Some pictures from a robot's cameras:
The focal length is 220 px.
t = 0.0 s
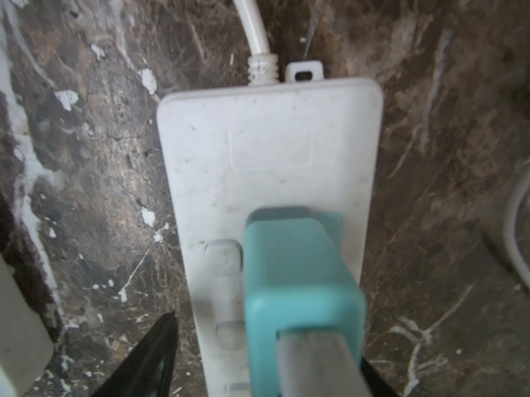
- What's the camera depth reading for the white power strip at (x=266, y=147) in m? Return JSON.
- {"answer_m": 0.076}
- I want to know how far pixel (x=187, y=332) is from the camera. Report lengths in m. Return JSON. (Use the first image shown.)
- {"answer_m": 0.146}
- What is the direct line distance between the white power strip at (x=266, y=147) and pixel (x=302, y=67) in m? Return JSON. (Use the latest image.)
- {"answer_m": 0.041}
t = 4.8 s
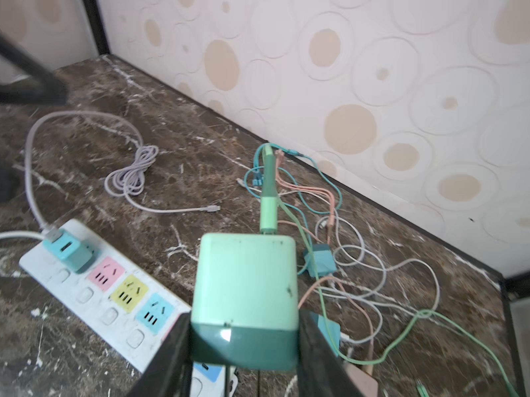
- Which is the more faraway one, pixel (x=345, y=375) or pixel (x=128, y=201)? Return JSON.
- {"answer": "pixel (x=128, y=201)"}
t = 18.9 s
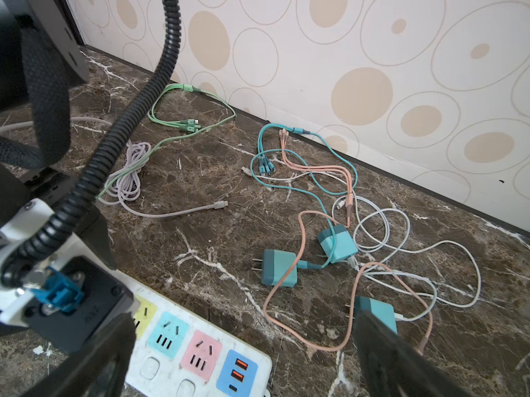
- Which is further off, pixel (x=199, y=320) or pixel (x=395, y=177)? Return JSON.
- {"answer": "pixel (x=395, y=177)"}
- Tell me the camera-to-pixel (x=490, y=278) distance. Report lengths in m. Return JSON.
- {"answer_m": 0.387}
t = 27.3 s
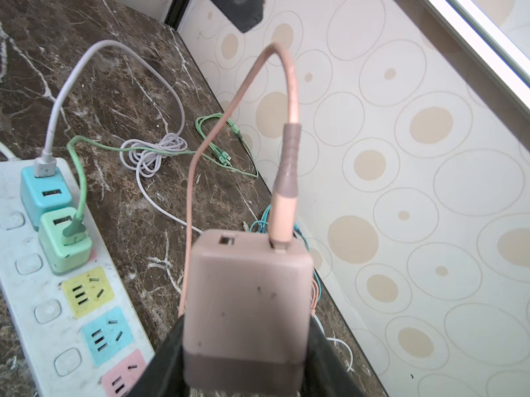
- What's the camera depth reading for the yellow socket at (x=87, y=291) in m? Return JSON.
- {"answer_m": 0.193}
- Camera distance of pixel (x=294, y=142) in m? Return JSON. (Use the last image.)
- {"answer_m": 0.080}
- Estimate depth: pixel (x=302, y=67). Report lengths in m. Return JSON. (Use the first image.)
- {"answer_m": 0.093}
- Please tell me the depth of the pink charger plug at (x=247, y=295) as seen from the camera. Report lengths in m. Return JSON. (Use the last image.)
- {"answer_m": 0.069}
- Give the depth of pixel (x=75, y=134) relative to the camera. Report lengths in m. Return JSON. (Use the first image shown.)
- {"answer_m": 0.099}
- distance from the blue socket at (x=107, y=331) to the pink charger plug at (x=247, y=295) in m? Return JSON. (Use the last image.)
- {"answer_m": 0.204}
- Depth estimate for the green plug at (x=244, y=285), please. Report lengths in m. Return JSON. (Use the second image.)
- {"answer_m": 0.083}
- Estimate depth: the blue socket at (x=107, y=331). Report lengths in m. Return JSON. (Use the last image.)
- {"answer_m": 0.191}
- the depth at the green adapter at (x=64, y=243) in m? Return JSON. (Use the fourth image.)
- {"answer_m": 0.160}
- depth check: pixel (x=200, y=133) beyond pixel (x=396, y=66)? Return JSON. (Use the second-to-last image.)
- {"answer": true}
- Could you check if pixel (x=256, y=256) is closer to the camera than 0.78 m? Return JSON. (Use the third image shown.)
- {"answer": true}
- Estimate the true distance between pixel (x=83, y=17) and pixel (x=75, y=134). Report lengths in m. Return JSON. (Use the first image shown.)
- {"answer_m": 0.047}
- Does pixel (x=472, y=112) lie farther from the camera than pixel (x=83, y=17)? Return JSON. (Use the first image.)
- {"answer": true}
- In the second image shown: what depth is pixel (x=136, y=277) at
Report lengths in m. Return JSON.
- {"answer_m": 0.282}
